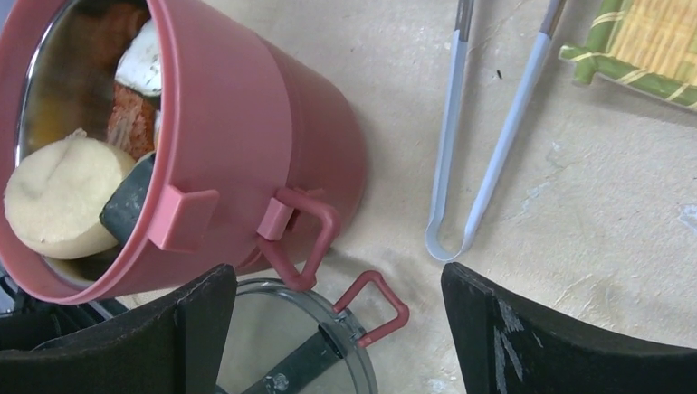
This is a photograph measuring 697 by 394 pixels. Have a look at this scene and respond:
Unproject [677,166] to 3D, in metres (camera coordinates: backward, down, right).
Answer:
(-0.192, -0.015, 0.161)

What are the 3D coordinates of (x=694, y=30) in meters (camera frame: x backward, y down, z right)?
(-0.185, -0.077, 0.161)

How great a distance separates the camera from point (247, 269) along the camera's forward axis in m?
0.211

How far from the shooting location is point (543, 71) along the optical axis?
0.223 meters

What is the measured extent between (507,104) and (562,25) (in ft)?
0.162

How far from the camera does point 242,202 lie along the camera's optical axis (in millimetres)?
162

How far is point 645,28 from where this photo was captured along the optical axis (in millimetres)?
190

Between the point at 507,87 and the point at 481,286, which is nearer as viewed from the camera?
the point at 481,286

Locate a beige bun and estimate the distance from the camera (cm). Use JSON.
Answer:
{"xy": [57, 196], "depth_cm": 17.7}

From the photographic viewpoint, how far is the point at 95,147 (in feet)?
0.611

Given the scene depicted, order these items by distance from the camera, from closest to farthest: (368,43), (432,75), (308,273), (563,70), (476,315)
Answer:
(476,315) → (308,273) → (563,70) → (432,75) → (368,43)

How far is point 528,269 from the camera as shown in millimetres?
221

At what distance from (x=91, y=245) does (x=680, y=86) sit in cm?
27.9

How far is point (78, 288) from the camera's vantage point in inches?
6.72

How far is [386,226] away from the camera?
0.864 feet

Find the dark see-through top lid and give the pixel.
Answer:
(314, 348)

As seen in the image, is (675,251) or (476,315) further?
(675,251)

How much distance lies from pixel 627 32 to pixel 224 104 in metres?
0.191
